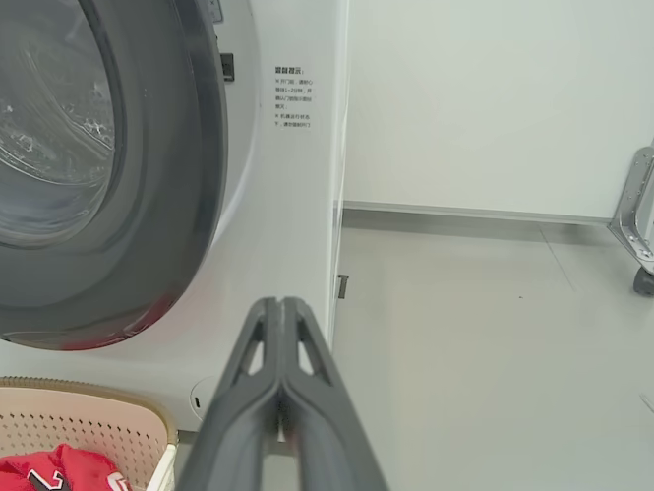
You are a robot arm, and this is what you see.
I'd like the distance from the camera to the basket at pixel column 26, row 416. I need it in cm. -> 49.2 cm.
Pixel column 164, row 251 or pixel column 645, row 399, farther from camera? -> Pixel column 645, row 399.
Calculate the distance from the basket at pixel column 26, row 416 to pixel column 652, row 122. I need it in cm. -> 111.2 cm.
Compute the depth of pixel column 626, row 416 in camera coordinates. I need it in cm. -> 69.4 cm.
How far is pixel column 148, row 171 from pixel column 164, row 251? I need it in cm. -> 6.0 cm.
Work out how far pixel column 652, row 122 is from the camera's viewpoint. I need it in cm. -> 95.7 cm.
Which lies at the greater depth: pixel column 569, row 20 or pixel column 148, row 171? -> Pixel column 569, row 20.
